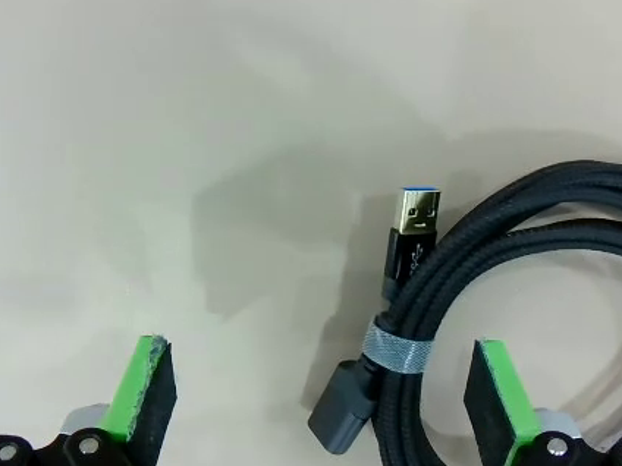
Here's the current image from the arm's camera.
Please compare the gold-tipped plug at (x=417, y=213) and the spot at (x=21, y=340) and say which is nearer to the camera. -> the gold-tipped plug at (x=417, y=213)
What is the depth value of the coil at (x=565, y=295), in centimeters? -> 16.2 centimeters
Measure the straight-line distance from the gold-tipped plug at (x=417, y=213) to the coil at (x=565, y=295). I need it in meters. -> 0.063 meters
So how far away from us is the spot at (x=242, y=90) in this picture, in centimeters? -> 15.0 centimeters
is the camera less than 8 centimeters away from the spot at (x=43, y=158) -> nope
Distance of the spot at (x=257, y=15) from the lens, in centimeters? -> 14.3 centimeters
